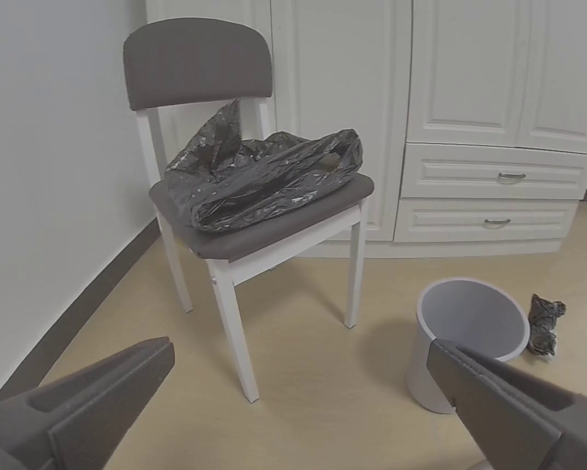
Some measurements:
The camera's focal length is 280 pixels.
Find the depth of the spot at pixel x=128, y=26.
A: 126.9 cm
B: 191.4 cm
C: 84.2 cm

C: 84.2 cm

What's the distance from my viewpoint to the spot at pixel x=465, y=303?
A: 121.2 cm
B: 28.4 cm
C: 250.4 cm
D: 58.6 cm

D: 58.6 cm

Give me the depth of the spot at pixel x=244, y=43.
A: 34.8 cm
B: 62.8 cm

B: 62.8 cm

